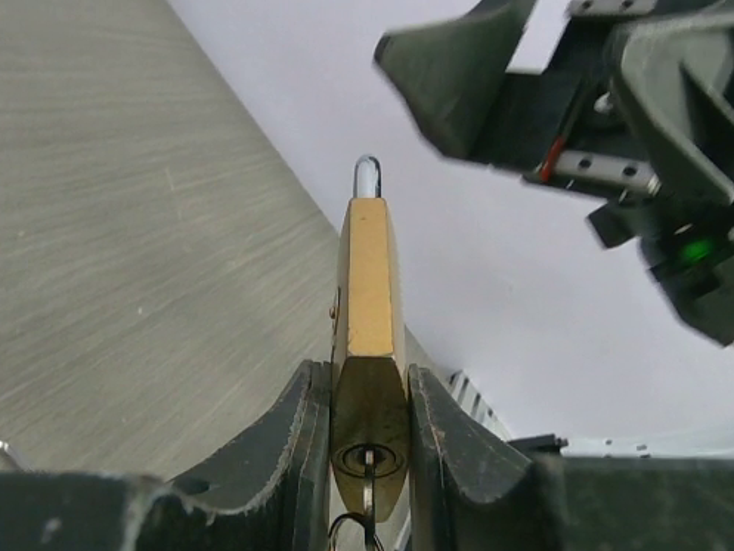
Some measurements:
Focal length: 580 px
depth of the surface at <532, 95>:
26.7 centimetres
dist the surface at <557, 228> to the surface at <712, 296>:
42.0 centimetres
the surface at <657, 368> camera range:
74.0 centimetres
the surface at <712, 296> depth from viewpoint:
31.6 centimetres
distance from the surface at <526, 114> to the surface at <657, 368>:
59.8 centimetres
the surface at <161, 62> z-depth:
65.9 centimetres
